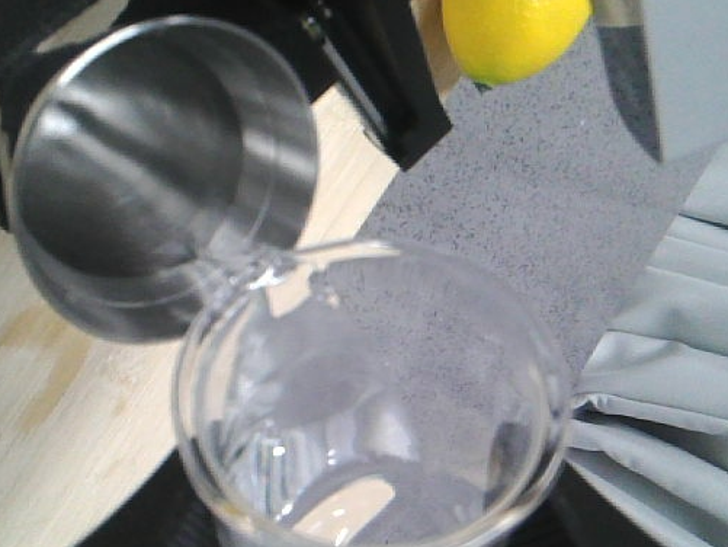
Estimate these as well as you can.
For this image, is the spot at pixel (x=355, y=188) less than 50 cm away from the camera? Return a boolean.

true

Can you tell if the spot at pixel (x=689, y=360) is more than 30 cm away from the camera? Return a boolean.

true

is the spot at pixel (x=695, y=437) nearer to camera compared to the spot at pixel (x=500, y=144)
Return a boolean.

false

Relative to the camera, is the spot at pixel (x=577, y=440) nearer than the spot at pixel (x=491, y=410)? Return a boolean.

false

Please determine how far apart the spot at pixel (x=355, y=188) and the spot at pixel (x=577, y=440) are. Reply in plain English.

Straight-line distance, the spot at pixel (x=355, y=188) to the spot at pixel (x=577, y=440): 34.8 cm.

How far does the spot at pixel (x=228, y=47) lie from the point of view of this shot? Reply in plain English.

Along the camera's viewing axis, the spot at pixel (x=228, y=47) is 10.4 cm out.

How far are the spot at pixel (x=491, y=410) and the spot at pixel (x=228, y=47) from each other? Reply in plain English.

The real-world distance between the spot at pixel (x=491, y=410) and the spot at pixel (x=228, y=47) is approximately 8.5 cm.

